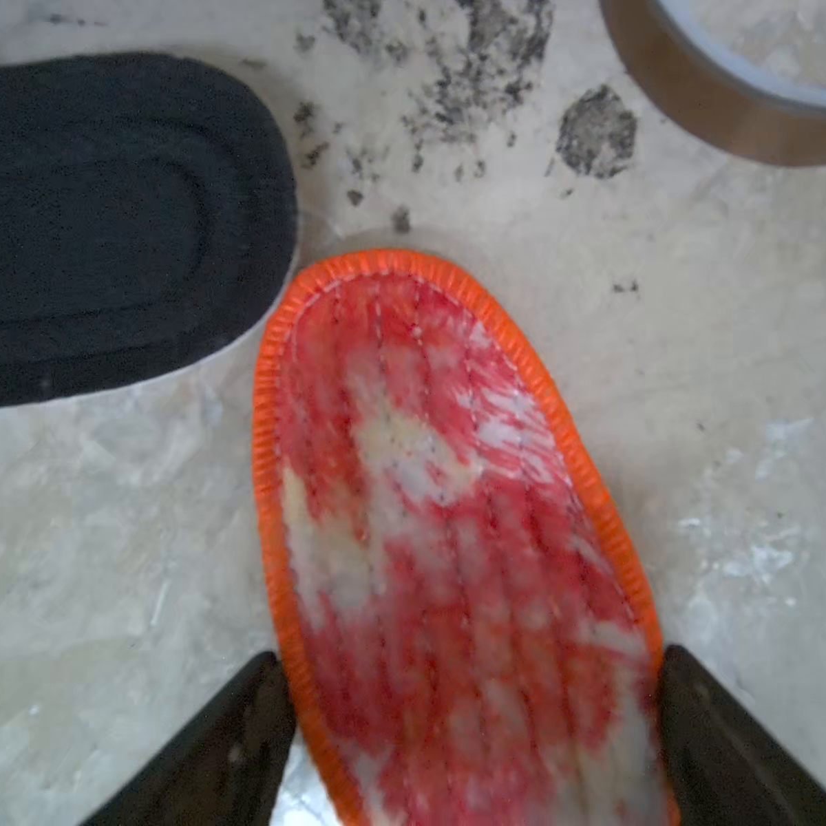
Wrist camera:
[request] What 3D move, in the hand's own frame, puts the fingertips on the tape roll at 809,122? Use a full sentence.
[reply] From the current fingertip position, the tape roll at 809,122 is reached by moving 6.4 cm to the right, 9.4 cm up and 3.9 cm forward.
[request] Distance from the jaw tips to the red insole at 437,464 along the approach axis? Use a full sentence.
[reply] Along where the gripper points, the separation between its tips and the red insole at 437,464 is 1.4 cm.
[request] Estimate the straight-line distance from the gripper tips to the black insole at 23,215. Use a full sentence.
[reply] The gap from the gripper tips to the black insole at 23,215 is around 13.1 cm.
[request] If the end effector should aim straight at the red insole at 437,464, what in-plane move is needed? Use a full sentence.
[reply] Pointing the fingers straight at the red insole at 437,464 calls for a shift of 0.6 cm to the left and 3.9 cm up.
